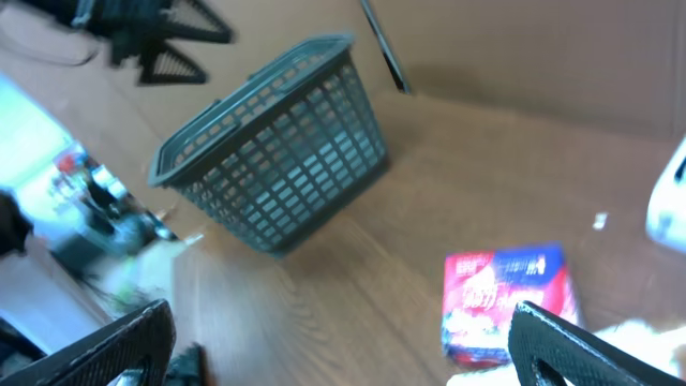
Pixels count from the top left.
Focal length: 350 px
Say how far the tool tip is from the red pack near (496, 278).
Something like 0.353 m.

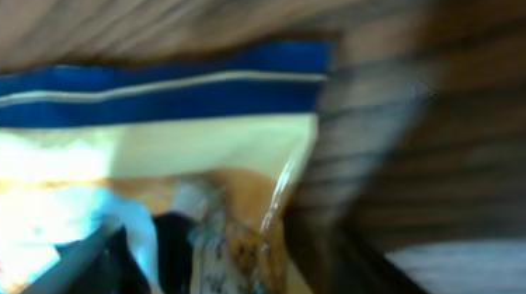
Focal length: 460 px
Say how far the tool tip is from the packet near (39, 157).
Something like 0.044 m.

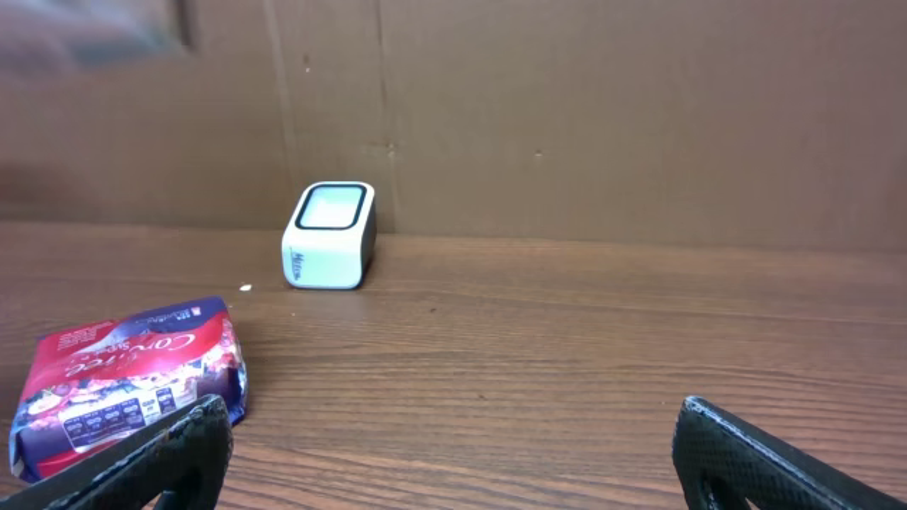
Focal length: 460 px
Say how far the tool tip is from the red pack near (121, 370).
Something like 0.306 m.

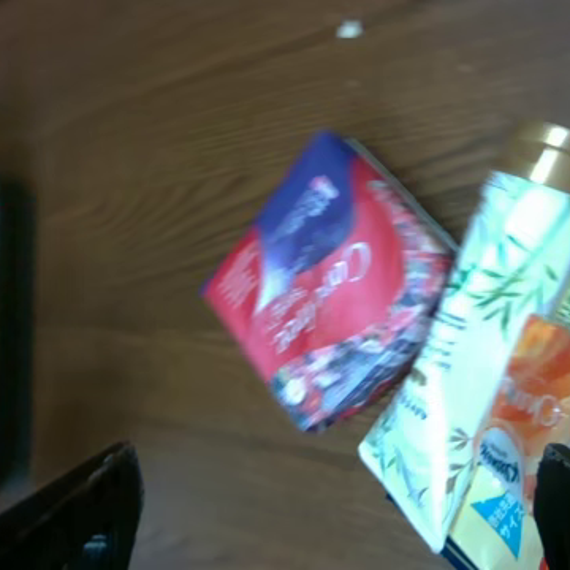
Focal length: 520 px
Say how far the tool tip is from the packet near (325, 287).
Something like 0.177 m.

